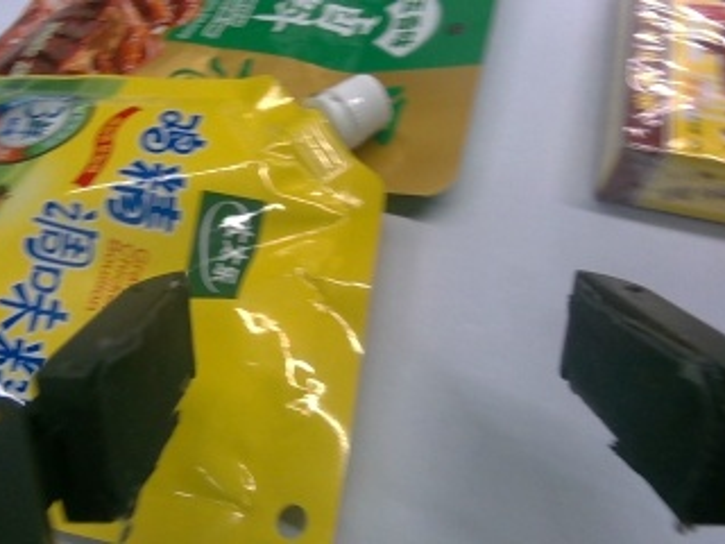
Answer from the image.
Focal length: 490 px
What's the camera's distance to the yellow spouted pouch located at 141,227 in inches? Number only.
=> 5.4
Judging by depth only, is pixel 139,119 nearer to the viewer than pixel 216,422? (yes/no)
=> no
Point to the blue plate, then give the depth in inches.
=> not found
